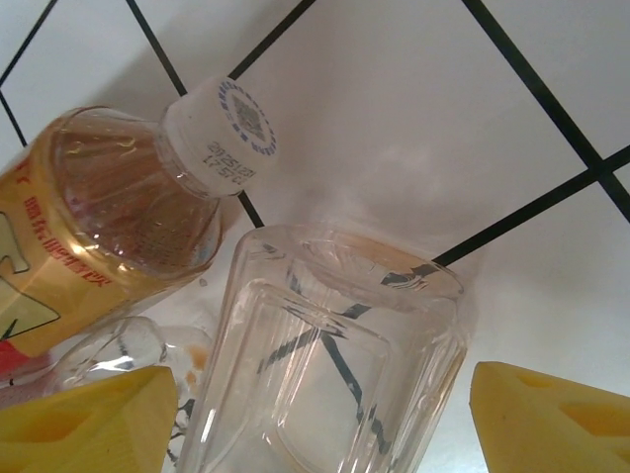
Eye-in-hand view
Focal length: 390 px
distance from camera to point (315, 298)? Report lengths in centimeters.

14.1 cm.

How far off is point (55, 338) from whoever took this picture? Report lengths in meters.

0.131 m.

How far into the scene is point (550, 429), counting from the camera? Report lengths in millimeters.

62 mm.

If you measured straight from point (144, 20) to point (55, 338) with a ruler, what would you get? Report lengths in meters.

0.133 m.

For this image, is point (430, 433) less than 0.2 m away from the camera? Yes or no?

Yes.

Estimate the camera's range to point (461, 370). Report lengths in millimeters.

124 mm.

